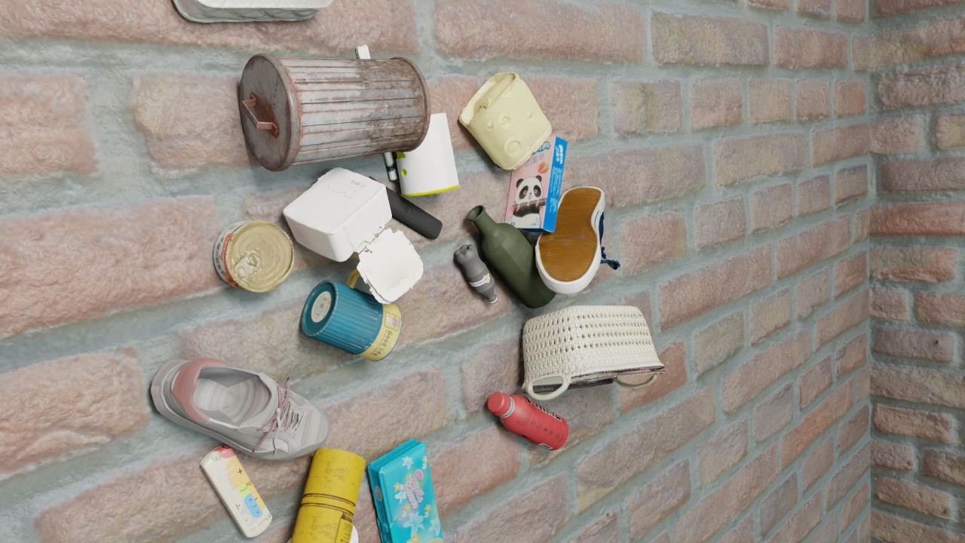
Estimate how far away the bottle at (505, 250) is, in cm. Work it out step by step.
Edge pixels: (474, 207), (547, 304)
True size across the line of sight ≈ 19.5 cm
Size in pixels = √((547 - 474)² + (304 - 207)²) = 121 px
Focal length ≈ 690 px
Depth = focal length × true size / size in pixels = 690 × 19.5 / 121 = 111.2 cm
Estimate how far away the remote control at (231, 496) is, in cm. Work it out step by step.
Edge pixels: (212, 450), (263, 532)
True size across the line of sight ≈ 11.8 cm
Size in pixels = √((263 - 212)² + (532 - 450)²) = 97 px
Depth = focal length × true size / size in pixels = 690 × 11.8 / 97 = 83.9 cm
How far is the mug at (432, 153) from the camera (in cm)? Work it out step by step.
Edge pixels: (431, 114), (445, 192)
True size across the line of sight ≈ 11.1 cm
Size in pixels = √((445 - 431)² + (192 - 114)²) = 79 px
Depth = focal length × true size / size in pixels = 690 × 11.1 / 79 = 96.9 cm
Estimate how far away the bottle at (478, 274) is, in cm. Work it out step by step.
Edge pixels: (460, 246), (494, 303)
True size across the line of sight ≈ 10.6 cm
Size in pixels = √((494 - 460)² + (303 - 246)²) = 66 px
Depth = focal length × true size / size in pixels = 690 × 10.6 / 66 = 110.8 cm
